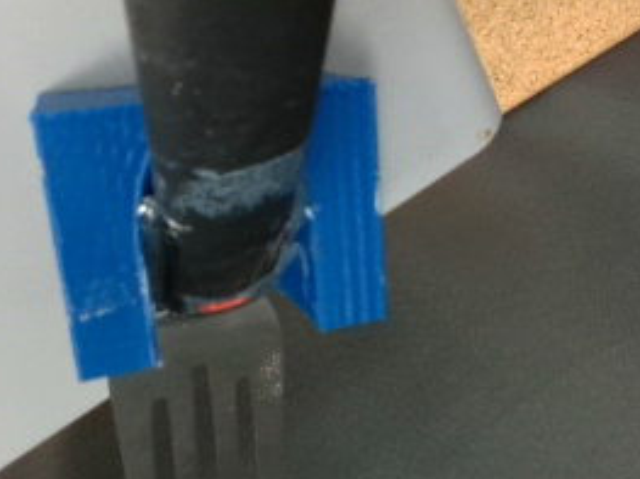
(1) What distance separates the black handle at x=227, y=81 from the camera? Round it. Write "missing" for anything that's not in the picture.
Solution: The camera is 8 centimetres from the black handle at x=227, y=81.
